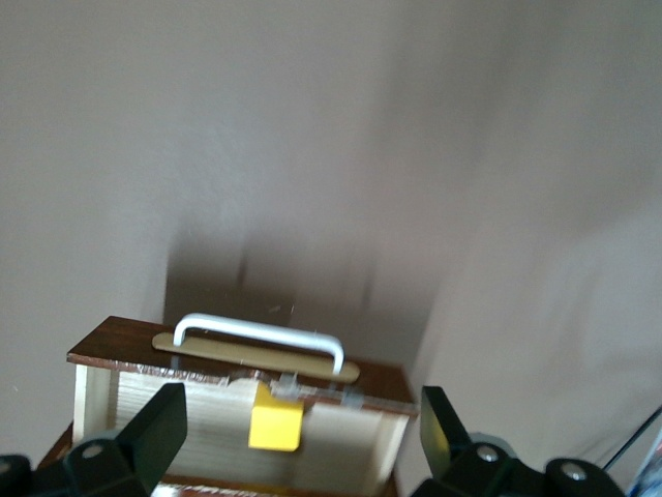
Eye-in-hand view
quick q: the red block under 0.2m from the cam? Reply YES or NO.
can't see any red block
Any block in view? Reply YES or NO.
YES
